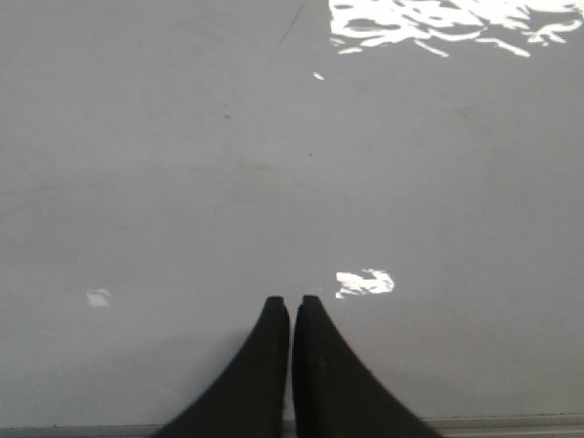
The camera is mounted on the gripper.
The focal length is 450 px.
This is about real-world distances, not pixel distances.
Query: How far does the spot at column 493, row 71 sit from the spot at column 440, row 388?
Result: roughly 103 millimetres
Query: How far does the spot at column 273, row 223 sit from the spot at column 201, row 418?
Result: roughly 87 millimetres
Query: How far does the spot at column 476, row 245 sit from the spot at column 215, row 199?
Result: roughly 86 millimetres
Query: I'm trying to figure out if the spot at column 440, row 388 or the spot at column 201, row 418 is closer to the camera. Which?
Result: The closer one is the spot at column 201, row 418.
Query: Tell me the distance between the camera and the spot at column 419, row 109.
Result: Depth: 149 millimetres.
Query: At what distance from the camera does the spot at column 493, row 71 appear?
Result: Somewhere near 149 millimetres.
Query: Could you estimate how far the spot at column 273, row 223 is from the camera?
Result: I'd estimate 148 millimetres.
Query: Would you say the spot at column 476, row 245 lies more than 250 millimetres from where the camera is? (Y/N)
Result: N
